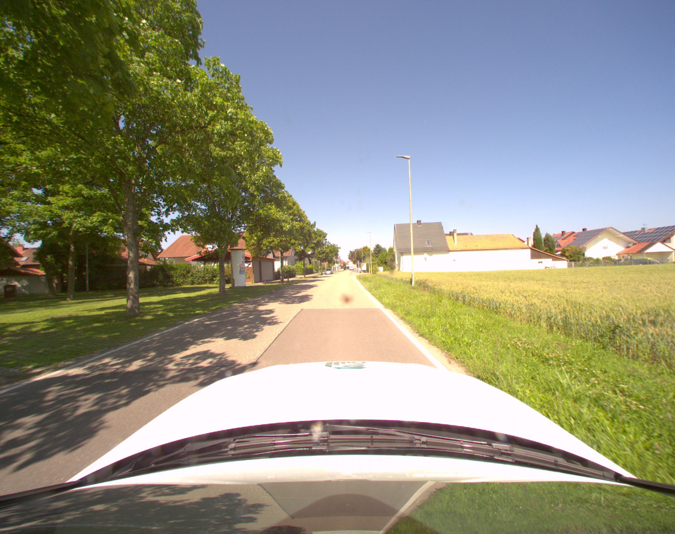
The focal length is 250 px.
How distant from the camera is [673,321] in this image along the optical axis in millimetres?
4056

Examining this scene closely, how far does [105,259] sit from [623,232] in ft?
308

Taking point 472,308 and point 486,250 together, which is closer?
point 472,308

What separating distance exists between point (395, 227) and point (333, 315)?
4499 centimetres

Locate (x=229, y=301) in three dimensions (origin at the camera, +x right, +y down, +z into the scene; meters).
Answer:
(-5.77, 1.80, 12.87)

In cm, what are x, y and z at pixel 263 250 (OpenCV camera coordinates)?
(-903, -173, 2910)

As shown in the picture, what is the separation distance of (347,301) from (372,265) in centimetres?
4812

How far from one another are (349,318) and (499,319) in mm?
3963

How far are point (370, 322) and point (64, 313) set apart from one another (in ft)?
36.5

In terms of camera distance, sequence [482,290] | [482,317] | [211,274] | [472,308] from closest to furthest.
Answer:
[482,317] < [472,308] < [482,290] < [211,274]

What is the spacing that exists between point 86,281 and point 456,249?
49720 mm

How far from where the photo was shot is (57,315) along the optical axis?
860 centimetres

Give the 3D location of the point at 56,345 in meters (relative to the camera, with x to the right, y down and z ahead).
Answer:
(-6.18, 1.71, 5.47)

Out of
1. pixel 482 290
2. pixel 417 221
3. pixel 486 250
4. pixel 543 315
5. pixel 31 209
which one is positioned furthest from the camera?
pixel 417 221

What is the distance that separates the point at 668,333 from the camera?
358 cm

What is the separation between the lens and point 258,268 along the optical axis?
31.5 meters

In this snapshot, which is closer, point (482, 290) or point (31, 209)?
point (482, 290)

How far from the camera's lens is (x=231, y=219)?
15.9 m

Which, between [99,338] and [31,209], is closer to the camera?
[99,338]

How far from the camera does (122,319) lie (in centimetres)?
822

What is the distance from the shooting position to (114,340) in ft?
19.5

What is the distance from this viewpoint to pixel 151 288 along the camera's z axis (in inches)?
1009

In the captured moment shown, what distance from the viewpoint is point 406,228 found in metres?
50.6
